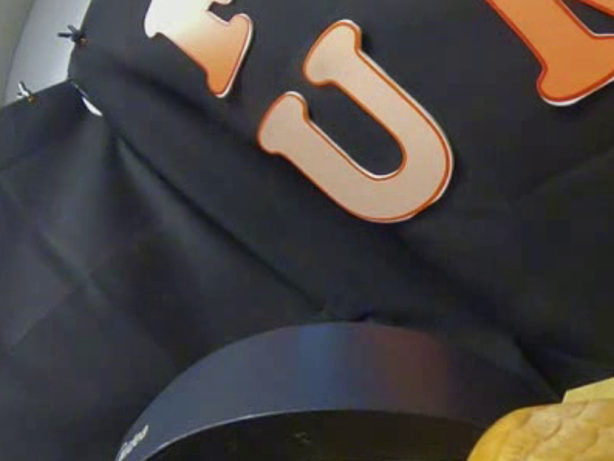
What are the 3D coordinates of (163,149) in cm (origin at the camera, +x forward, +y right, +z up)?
(86.7, -27.0, 17.0)

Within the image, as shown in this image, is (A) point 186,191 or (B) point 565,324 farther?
(A) point 186,191

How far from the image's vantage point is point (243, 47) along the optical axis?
2.309 ft

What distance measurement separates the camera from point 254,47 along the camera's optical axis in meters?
0.694

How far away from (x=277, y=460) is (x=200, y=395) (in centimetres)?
3.1

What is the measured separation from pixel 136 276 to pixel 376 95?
22.62 inches

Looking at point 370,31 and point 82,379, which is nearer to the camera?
point 370,31

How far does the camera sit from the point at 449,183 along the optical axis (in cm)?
61.5

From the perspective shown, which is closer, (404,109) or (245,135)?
(404,109)

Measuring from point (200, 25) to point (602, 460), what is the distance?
32.47 inches

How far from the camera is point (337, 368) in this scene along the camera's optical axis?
0.129m

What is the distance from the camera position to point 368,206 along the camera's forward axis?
0.715 metres

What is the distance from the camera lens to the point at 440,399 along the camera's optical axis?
0.383ft

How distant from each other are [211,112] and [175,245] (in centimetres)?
26.2

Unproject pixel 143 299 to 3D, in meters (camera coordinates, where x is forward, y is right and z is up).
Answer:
(0.913, -0.323, -0.129)

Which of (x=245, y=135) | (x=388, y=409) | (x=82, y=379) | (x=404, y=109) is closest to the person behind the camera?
(x=388, y=409)

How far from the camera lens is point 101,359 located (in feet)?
3.109

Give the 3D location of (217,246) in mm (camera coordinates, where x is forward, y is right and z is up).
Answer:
(857, -158, -26)

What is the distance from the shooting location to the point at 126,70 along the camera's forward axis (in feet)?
2.840

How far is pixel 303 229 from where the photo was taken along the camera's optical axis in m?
0.805

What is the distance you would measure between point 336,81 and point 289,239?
0.302 meters

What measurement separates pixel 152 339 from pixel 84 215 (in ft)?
1.000

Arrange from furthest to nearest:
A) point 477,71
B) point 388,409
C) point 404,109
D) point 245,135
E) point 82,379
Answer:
point 82,379 > point 245,135 > point 404,109 > point 477,71 > point 388,409
